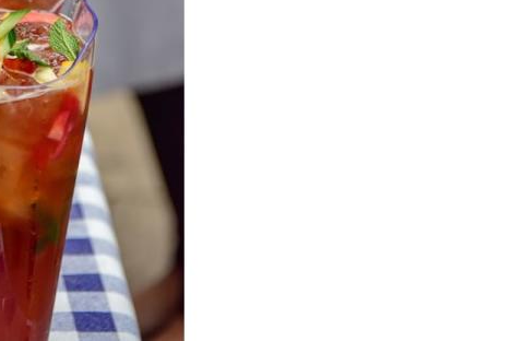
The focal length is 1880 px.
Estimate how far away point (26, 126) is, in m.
0.932
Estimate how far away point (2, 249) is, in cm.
95.7
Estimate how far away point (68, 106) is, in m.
0.947
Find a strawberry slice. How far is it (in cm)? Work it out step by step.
Position in the image: (58, 132)
Edges: (38, 168), (76, 96)
Apparent span = sqrt((76 - 38)^2 + (168 - 96)^2) = 81 px
Real span: about 4.1 cm
Depth = focal length * real span / apparent span = 1880 * 4.1 / 81 = 95.2 cm
